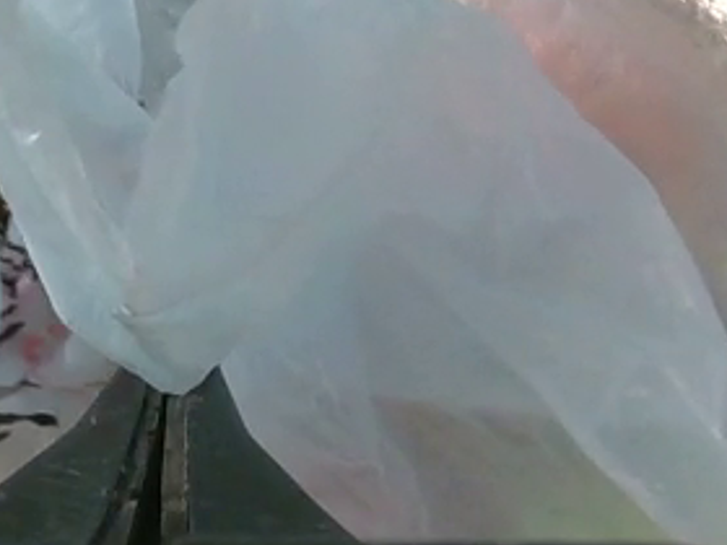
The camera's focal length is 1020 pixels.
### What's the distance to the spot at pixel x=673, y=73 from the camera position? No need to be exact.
11 inches or so.

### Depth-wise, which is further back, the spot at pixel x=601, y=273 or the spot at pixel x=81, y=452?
It's the spot at pixel x=601, y=273.

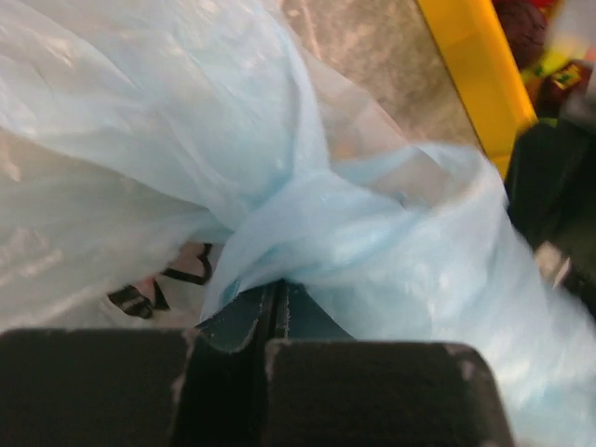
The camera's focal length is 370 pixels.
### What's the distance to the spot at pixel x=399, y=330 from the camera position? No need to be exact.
5 inches or so.

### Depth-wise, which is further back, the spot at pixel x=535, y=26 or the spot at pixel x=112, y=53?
It's the spot at pixel x=535, y=26.

